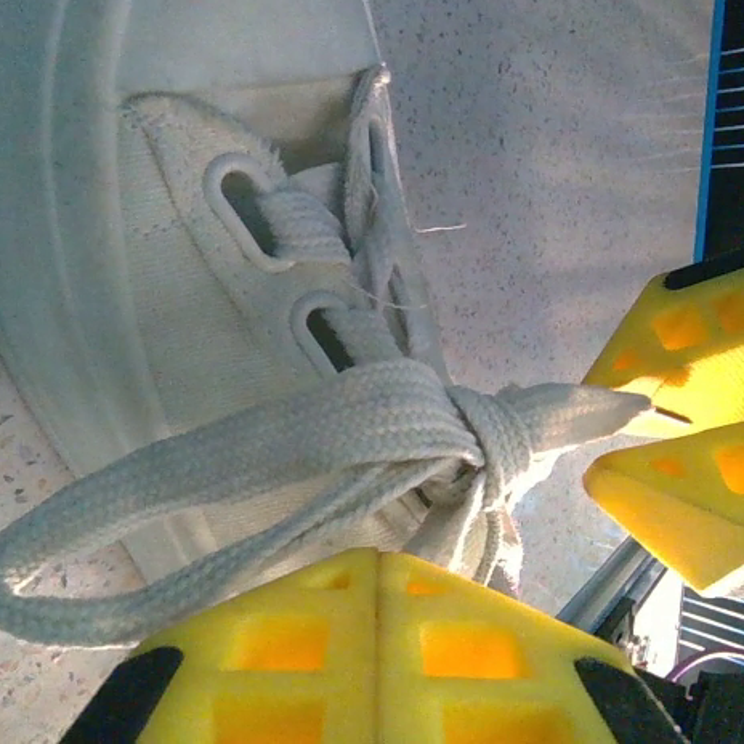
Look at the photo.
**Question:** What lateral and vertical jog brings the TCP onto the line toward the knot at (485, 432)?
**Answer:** Slide 0.8 inches to the right and 0.4 inches up.

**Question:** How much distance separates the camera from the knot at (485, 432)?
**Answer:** That's 4.5 inches.

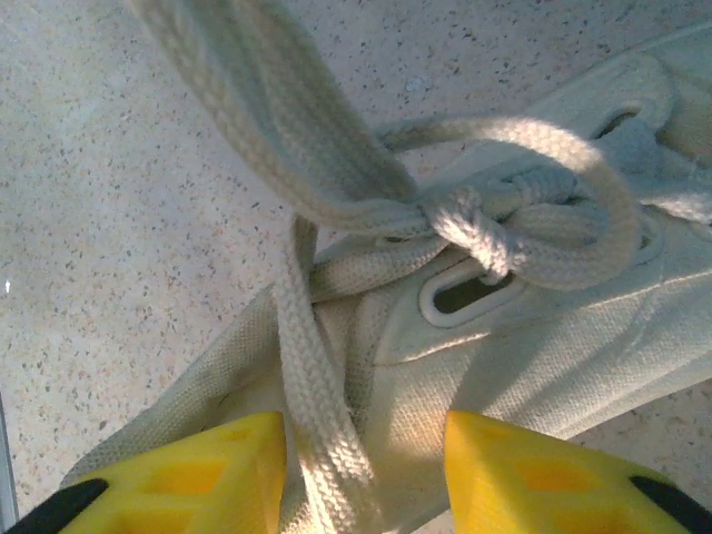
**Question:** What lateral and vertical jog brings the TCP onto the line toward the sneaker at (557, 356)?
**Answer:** Slide 1.7 inches to the right and 0.5 inches up.

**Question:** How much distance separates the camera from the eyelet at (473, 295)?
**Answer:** That's 3.8 inches.

